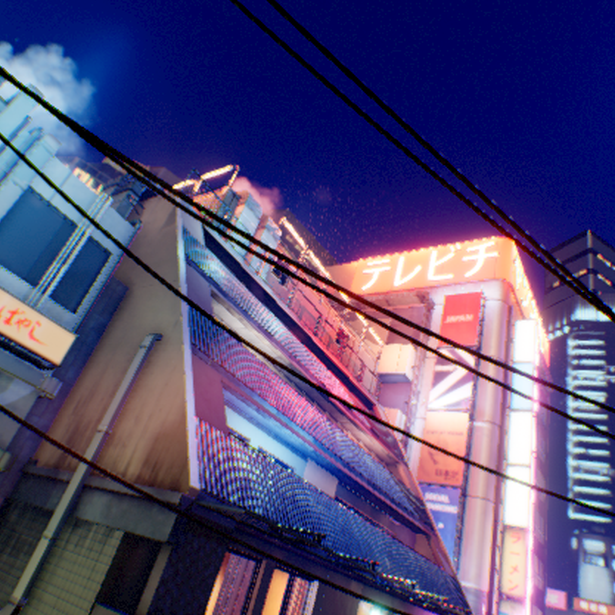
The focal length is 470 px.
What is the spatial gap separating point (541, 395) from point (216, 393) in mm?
39368

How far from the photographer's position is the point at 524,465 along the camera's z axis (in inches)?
1062

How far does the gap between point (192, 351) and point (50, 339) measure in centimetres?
304

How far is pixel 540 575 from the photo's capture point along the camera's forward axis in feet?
111

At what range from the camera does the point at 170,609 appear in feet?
24.8

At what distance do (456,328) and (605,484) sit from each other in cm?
5493

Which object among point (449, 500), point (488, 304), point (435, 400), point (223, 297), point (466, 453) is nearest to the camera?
point (223, 297)

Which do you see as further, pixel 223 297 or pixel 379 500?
pixel 379 500

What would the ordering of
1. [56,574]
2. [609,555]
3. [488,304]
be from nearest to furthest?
[56,574], [488,304], [609,555]

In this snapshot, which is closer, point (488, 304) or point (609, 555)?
point (488, 304)

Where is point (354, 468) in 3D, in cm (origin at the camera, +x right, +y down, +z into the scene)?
(171, 578, 1667)

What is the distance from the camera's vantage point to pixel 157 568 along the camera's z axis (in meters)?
7.63

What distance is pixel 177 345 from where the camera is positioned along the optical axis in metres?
10.7

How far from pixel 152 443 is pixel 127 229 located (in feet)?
15.9

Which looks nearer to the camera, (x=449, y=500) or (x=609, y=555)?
(x=449, y=500)

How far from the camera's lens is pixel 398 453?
24544 mm

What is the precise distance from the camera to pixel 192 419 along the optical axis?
30.2 feet

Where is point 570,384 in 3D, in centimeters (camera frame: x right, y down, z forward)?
(4452, 1312, 7856)

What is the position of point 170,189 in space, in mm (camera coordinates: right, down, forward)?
(-860, -737, 3019)

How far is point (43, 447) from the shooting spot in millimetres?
11177

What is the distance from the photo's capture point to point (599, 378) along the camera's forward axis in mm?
76640

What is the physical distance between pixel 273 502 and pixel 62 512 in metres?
4.15

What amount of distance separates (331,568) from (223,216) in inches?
530
